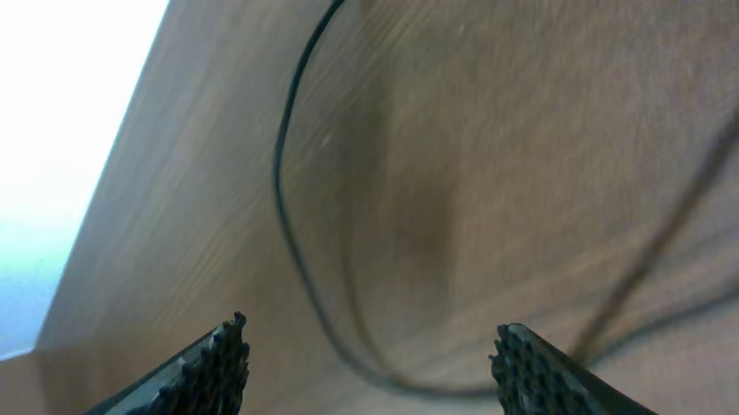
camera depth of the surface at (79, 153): 46.4 centimeters
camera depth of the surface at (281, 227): 28.0 centimeters
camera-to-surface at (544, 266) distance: 16.8 centimeters
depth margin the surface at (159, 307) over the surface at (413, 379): 20.2 centimeters
